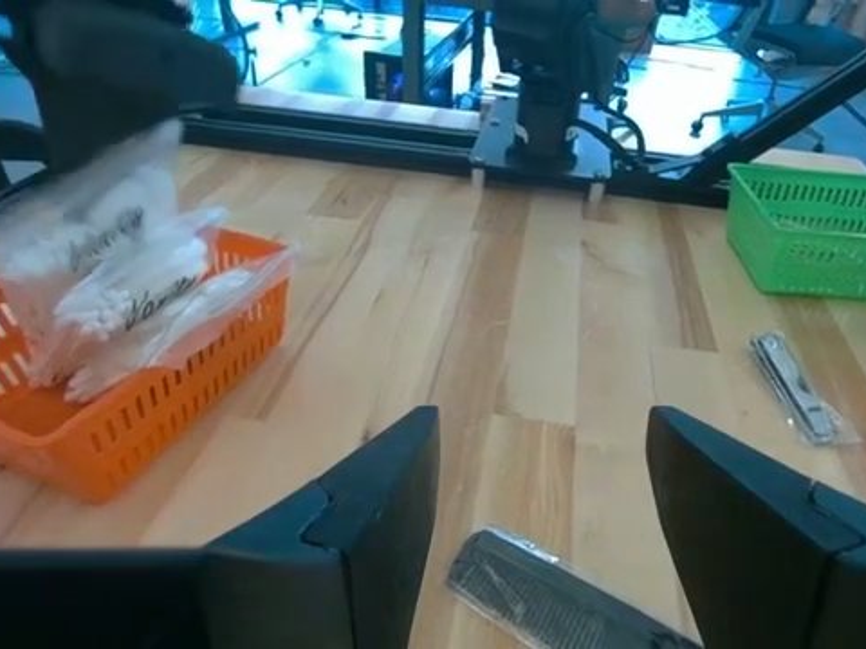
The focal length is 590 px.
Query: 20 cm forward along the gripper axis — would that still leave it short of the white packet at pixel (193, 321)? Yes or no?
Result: No
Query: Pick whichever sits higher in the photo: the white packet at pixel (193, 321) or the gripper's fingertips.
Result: The white packet at pixel (193, 321)
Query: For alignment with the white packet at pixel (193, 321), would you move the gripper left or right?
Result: Left
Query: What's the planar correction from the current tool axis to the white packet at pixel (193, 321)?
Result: Left: 15.0 cm / down: 3.1 cm
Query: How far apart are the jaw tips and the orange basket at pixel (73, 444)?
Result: About 21.1 cm
